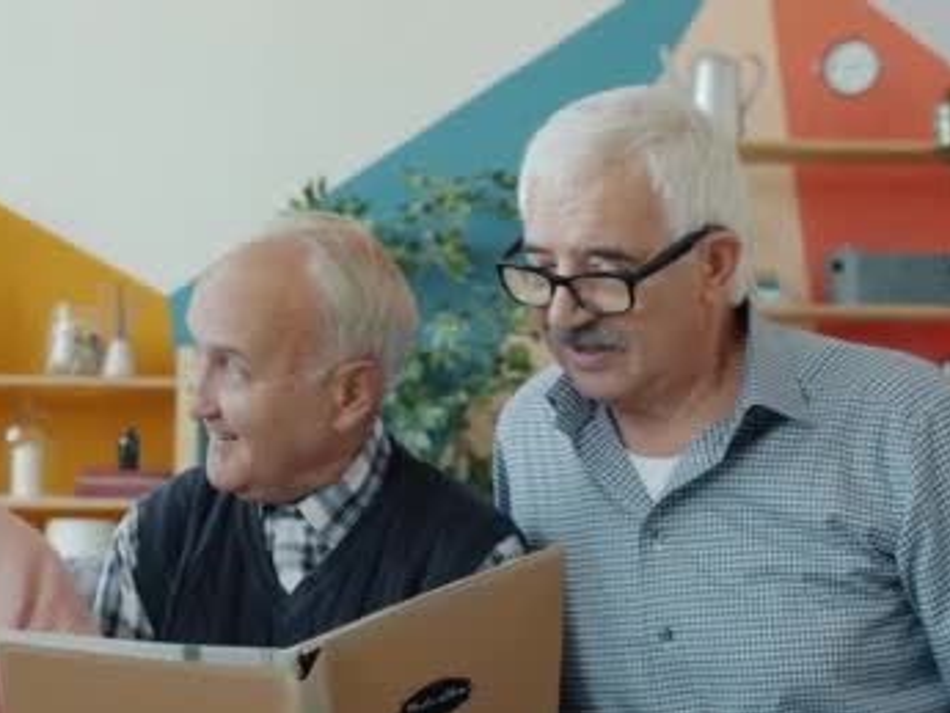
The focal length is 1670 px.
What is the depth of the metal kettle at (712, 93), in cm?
434.0
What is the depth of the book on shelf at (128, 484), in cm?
447.7
